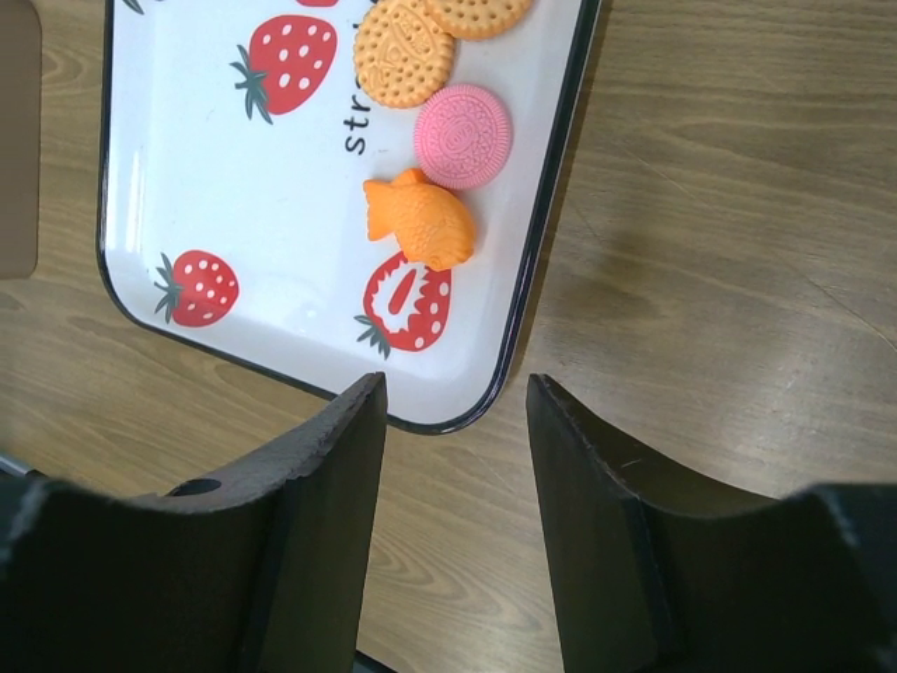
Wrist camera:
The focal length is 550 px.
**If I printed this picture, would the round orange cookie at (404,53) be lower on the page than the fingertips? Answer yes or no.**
No

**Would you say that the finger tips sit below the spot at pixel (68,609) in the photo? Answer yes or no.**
No

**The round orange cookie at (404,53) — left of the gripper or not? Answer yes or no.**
Yes

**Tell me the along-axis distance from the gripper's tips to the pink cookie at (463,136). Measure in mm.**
137

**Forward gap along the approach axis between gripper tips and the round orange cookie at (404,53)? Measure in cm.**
16

